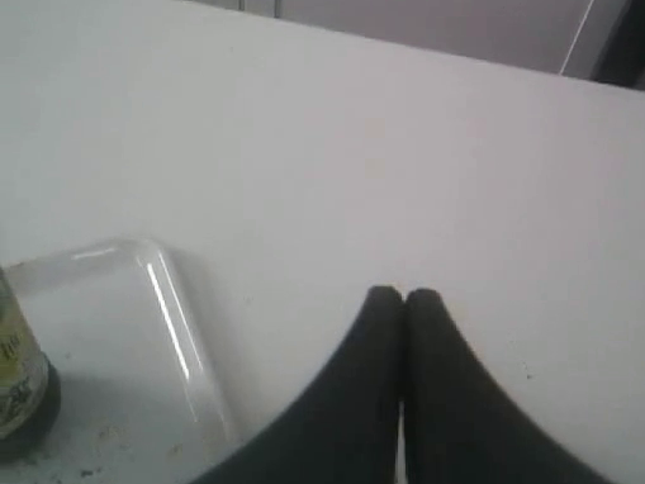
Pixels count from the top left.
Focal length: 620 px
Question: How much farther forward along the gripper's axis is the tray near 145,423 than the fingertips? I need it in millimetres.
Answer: 188 millimetres forward.

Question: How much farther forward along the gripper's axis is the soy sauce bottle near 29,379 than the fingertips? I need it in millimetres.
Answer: 155 millimetres forward.

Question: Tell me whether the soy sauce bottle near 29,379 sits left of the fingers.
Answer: yes

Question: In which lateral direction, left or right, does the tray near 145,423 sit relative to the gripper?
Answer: Left!

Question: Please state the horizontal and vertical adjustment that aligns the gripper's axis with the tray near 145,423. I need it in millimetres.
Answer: 145 millimetres left; 188 millimetres down.

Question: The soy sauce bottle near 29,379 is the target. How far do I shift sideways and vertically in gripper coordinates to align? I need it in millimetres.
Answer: 181 millimetres left; 130 millimetres down.

